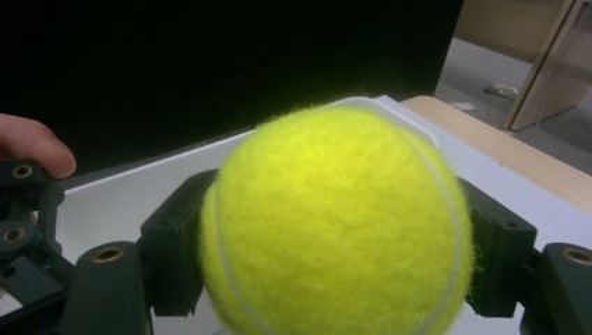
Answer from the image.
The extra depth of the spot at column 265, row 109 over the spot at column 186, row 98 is 203 millimetres.
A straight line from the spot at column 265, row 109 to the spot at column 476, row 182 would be 1020 millimetres long.
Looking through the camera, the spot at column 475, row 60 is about 2294 millimetres away.
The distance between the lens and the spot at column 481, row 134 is 437 millimetres.
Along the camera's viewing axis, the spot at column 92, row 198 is 203 millimetres out.
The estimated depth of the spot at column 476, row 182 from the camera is 331 millimetres.
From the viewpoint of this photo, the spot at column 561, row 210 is 299 millimetres away.
